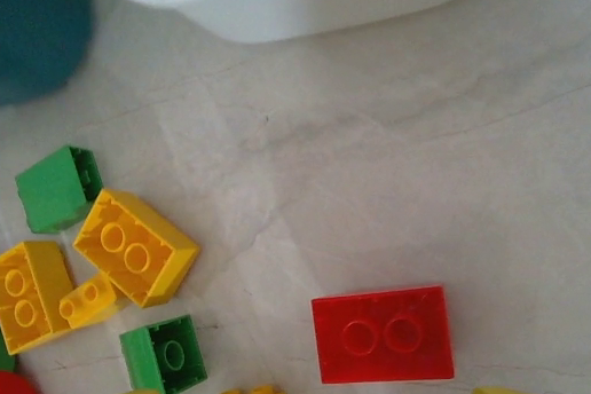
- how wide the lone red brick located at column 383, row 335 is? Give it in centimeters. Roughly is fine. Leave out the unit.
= 3
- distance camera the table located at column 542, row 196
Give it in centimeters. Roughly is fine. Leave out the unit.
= 16
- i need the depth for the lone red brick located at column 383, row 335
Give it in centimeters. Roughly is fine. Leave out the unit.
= 16
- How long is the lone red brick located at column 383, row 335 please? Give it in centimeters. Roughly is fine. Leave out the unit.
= 5
